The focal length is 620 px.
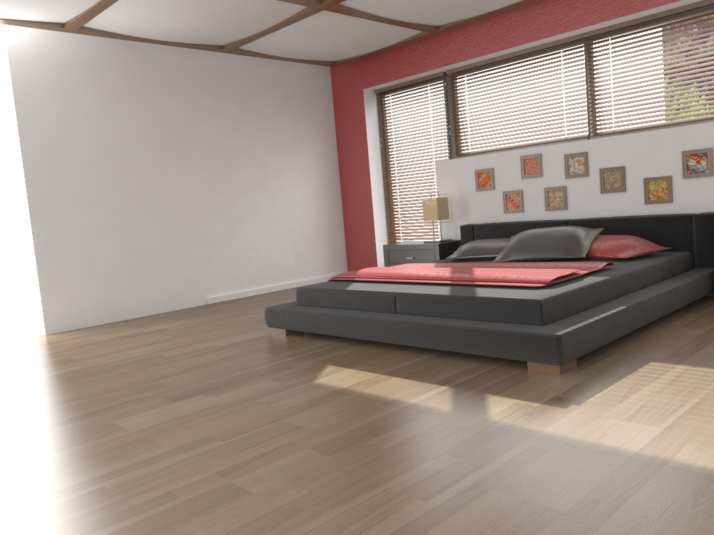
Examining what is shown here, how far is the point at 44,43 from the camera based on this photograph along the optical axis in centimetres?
499

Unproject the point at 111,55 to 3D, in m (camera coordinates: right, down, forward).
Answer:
(-2.13, -1.84, 5.37)

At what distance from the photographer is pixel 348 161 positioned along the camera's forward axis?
7.11m

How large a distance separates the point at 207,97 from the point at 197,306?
2.04 m

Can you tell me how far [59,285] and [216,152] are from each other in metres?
1.95

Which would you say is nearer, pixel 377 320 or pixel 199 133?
pixel 377 320

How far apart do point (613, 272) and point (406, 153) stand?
11.7ft

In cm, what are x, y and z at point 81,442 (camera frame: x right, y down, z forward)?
(-107, 68, 239)

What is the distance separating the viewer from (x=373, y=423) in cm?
232

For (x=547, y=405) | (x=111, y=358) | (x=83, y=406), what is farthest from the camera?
(x=111, y=358)

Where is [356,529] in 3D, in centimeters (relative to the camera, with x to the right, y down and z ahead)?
(0, 67, 157)

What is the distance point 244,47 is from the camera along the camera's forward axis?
576cm

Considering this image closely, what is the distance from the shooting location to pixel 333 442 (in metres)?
2.17

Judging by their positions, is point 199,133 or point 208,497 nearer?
point 208,497

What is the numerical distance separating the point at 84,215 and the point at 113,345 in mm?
1469

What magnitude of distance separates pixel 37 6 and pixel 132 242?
205cm

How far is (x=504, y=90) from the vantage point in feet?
18.9

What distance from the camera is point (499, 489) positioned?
1.72m

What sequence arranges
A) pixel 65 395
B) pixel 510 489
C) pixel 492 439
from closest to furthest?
pixel 510 489 → pixel 492 439 → pixel 65 395

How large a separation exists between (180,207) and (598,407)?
4504 mm

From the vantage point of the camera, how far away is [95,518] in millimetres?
1752

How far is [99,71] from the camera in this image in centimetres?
530

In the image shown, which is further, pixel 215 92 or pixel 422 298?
pixel 215 92
